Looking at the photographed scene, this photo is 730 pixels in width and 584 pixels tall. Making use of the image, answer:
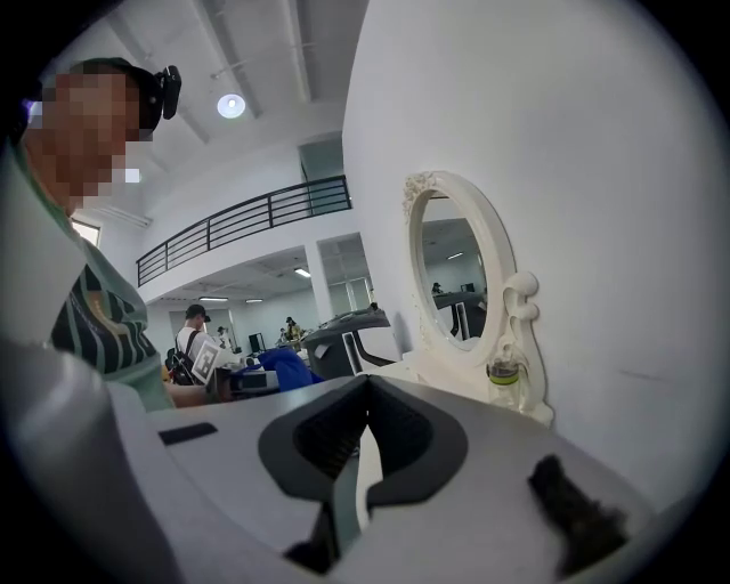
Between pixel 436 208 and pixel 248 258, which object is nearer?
pixel 436 208

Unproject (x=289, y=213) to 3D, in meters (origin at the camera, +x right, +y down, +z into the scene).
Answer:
(-1.424, -1.433, 2.871)

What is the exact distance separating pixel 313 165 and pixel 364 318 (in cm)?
388.8

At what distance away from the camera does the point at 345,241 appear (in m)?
3.114

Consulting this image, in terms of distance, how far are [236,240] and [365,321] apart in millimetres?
3028

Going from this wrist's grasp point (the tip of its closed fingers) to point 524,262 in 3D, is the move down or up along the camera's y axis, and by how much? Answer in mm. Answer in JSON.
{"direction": "up", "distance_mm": 111}

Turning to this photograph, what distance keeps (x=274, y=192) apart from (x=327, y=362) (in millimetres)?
3365

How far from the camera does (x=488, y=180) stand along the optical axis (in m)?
0.303

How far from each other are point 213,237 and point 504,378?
4304 mm

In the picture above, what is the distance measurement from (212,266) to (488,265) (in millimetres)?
3908

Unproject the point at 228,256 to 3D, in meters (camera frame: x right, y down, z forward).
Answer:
(-2.522, -0.650, 2.639)

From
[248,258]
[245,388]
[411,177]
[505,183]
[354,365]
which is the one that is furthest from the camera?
[248,258]

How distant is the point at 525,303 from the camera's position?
0.278 meters

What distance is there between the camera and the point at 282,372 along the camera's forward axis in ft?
0.725

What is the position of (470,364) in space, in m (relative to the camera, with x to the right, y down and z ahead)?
(0.325, 0.228, 0.469)

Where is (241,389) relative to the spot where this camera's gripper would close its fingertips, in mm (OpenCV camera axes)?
(-175, 90, 92)

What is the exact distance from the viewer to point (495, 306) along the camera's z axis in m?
0.327

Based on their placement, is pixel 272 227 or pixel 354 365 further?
pixel 272 227

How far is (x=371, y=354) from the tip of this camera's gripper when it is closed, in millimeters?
1074

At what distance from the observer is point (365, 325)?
116.9cm

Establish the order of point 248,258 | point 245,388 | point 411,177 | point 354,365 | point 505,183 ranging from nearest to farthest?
point 245,388, point 505,183, point 411,177, point 354,365, point 248,258

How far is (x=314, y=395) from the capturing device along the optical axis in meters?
0.077

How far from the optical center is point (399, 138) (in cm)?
62.8

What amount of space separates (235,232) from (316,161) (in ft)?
7.718

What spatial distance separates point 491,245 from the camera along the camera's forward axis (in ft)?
1.004

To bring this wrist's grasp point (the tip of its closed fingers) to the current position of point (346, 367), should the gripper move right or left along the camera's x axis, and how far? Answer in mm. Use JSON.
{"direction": "left", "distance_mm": 128}

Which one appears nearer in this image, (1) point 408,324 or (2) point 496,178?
(2) point 496,178
